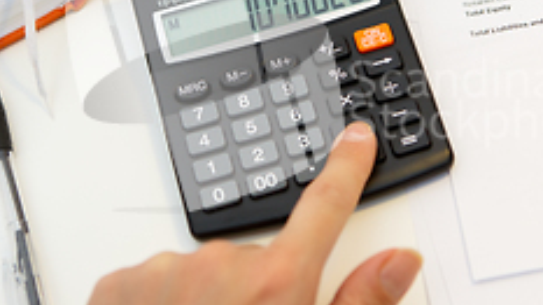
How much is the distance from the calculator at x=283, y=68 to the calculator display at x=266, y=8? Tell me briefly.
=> Roughly 2.9 cm.
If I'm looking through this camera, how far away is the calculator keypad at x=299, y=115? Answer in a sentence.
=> I'd say 32.2 cm.
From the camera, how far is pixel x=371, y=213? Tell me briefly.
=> Close to 31.1 cm.
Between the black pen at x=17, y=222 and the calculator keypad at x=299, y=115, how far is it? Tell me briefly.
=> Best guess: 11.5 cm.
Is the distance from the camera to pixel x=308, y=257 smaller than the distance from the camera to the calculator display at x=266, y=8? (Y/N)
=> Y.
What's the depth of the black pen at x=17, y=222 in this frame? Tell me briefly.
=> Looks like 31.6 cm.
